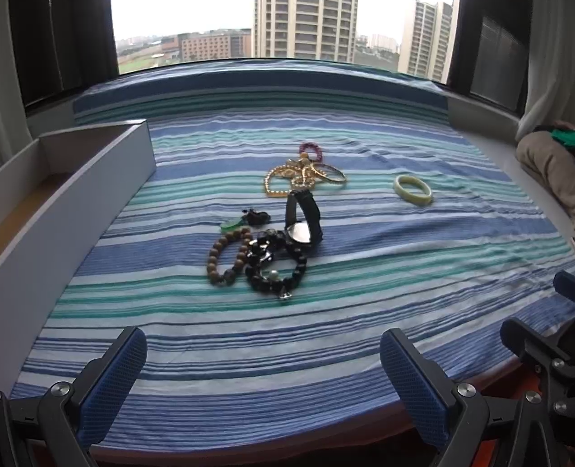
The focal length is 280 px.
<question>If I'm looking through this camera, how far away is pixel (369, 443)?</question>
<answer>20.7 centimetres</answer>
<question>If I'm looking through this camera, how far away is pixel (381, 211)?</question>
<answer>40.6 centimetres</answer>
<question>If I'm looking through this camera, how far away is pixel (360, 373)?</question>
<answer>22.6 centimetres</answer>
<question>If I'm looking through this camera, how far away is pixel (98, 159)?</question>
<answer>29.3 centimetres</answer>
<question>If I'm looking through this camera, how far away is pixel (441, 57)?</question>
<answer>84.6 centimetres</answer>
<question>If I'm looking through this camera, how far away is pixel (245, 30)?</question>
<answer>69.2 centimetres</answer>
